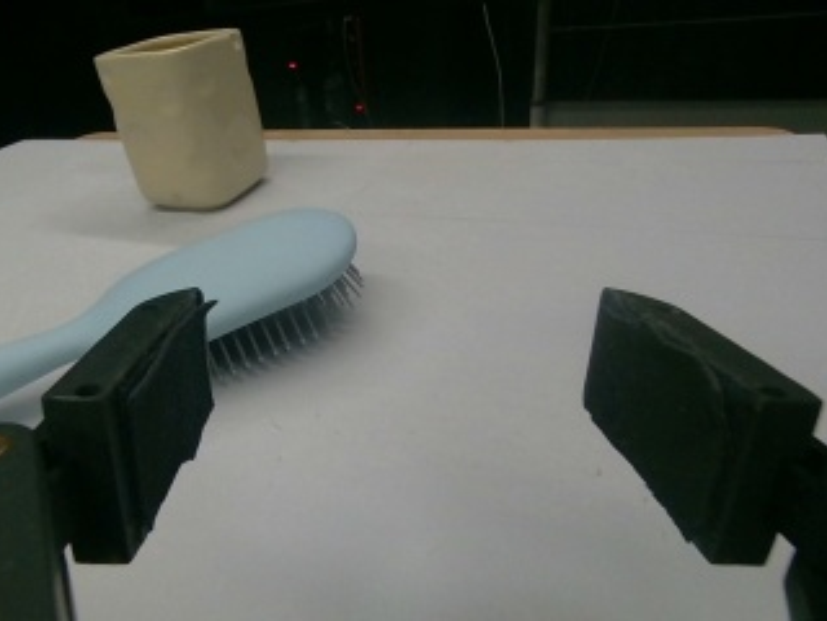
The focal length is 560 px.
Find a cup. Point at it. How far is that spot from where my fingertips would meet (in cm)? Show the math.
Where the fingertips would meet: pixel (397, 343), depth ~ 11.2 cm
Cup: pixel (174, 78), depth ~ 34.5 cm
Ahead = object depth - fingertip depth = 34.5 - 11.2 = 23.3 cm
Right of the fingertips ~ -11.9 cm
Down from the fingertips ~ -14.9 cm
Total distance = sqrt(ahead**2 + right**2 + down**2) = sqrt(23.3**2 + (-11.9)**2 + (-14.9)**2) = 30.1 cm
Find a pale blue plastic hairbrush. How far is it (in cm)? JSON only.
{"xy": [275, 272], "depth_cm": 22.1}
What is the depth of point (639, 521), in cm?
15.8
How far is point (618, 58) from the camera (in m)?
1.429
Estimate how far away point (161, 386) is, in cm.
7.8
